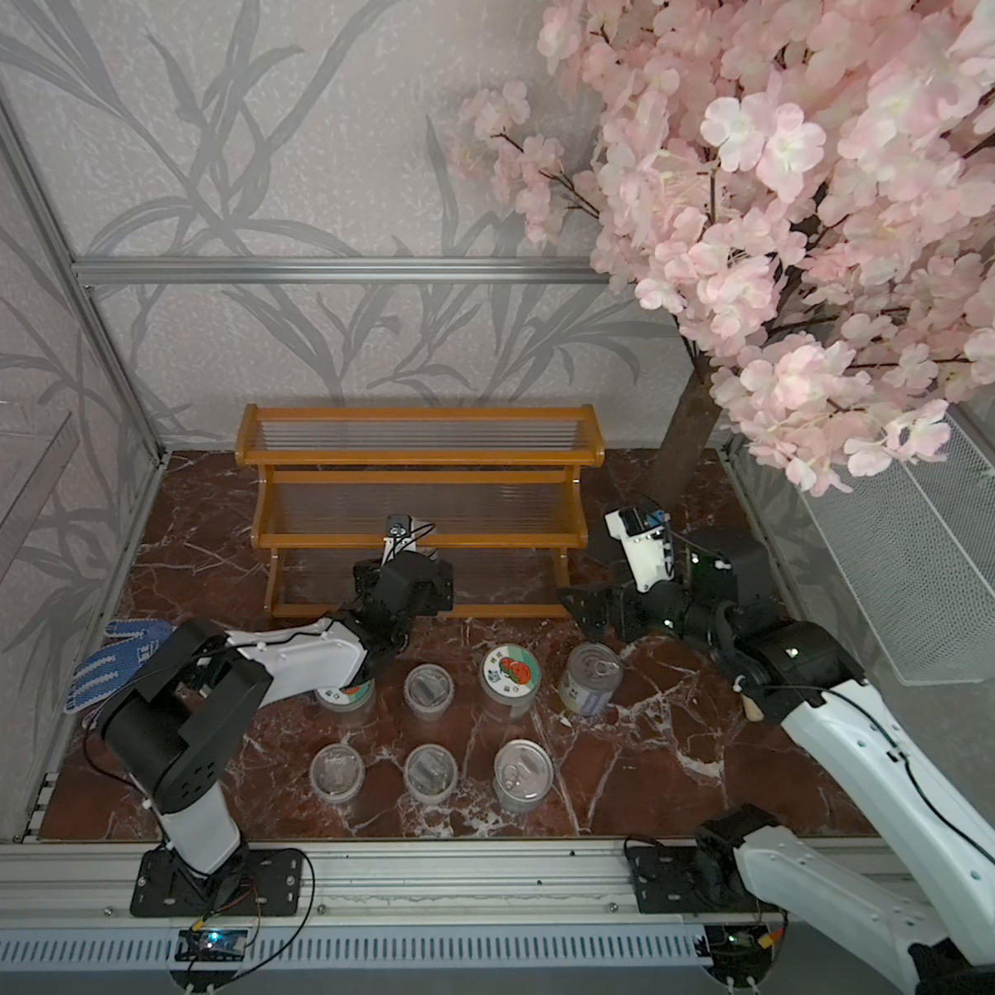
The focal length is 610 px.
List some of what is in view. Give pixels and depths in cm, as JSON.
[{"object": "brown tree trunk", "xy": [673, 472], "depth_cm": 91.5}]
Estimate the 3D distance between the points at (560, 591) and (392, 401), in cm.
60.4
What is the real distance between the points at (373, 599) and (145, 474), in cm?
75.5
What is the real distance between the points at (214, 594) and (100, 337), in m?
0.475
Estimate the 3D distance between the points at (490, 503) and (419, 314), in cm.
37.0
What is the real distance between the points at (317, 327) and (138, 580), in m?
0.532
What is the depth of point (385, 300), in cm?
103.0
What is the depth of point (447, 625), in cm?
98.1
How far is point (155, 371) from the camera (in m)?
1.126
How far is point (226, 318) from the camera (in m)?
1.048
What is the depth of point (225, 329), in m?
1.065
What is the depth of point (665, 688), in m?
0.917
